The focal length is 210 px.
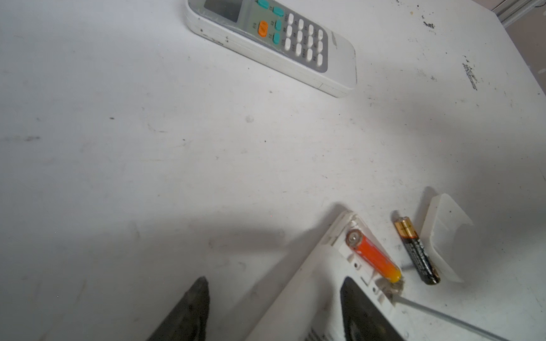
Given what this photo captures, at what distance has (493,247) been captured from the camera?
194 millimetres

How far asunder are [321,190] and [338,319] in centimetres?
6.6

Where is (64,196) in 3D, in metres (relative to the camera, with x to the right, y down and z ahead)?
(-0.089, 0.010, 0.091)

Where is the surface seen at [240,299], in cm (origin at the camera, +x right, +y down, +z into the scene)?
(-1.6, 5.8, 10.4)

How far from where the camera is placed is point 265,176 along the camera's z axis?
0.13 m

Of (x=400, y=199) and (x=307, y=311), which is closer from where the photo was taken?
(x=307, y=311)

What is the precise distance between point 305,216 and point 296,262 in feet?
0.08

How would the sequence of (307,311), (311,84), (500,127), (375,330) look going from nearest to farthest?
(375,330) → (307,311) → (311,84) → (500,127)

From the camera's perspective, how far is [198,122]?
12.4 cm

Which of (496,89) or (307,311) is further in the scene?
(496,89)

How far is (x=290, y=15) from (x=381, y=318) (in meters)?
0.18

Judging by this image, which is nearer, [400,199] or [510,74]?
[400,199]

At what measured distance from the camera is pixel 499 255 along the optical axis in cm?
19.5

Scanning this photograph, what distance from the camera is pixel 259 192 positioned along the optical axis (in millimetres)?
124

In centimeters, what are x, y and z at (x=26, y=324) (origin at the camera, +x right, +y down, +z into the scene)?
(-8.7, 5.1, 7.6)

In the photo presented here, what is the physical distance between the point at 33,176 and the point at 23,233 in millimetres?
22

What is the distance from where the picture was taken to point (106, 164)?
0.10 metres

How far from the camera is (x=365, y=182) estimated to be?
0.520ft

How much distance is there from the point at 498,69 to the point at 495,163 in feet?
0.78

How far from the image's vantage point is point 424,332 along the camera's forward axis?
138 millimetres

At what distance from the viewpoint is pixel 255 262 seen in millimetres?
112

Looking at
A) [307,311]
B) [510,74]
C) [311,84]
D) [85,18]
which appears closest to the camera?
[307,311]
